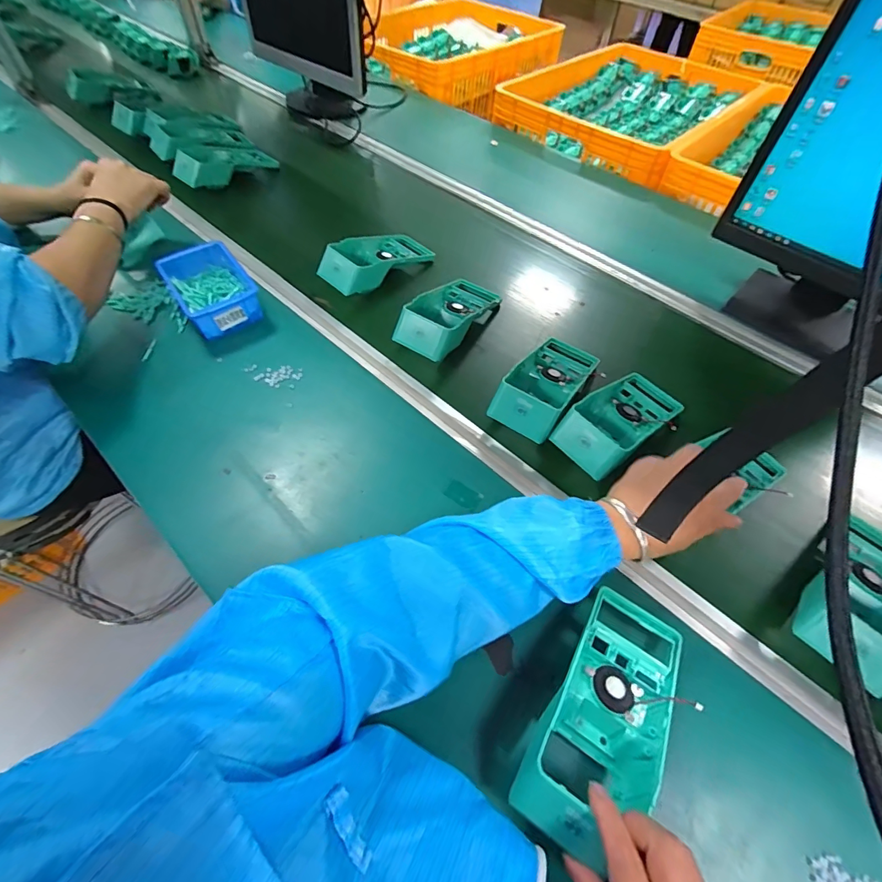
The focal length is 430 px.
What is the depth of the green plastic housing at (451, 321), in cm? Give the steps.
Edges: (407, 348), (476, 285)
Real size ~ 13.9 cm
Apparent size = sqrt((476 - 407)**2 + (348 - 285)**2) = 93 px
Distance from the camera = focal length * real size / apparent size = 430 * 13.9 / 93 = 64.3 cm
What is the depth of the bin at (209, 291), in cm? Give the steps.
Edges: (186, 248), (237, 330)
Real size ~ 14.0 cm
Apparent size = sqrt((237 - 186)**2 + (330 - 248)**2) = 97 px
Distance from the camera = focal length * real size / apparent size = 430 * 14.0 / 97 = 62.1 cm
